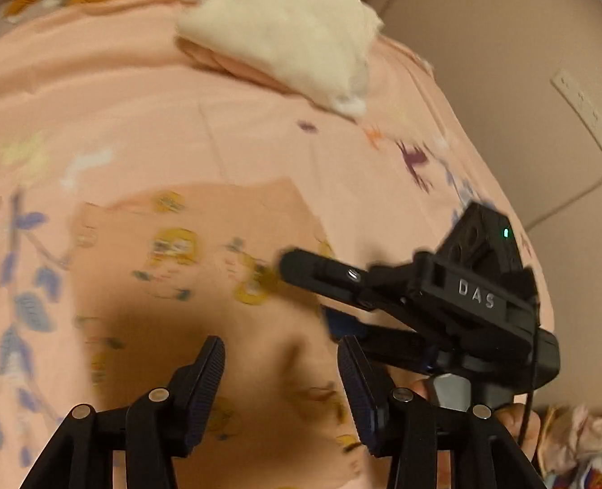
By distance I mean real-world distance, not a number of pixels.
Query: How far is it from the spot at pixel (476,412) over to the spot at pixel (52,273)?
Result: 252 millimetres.
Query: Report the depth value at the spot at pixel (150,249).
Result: 184 millimetres.
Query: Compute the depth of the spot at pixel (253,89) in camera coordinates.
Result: 335 millimetres.
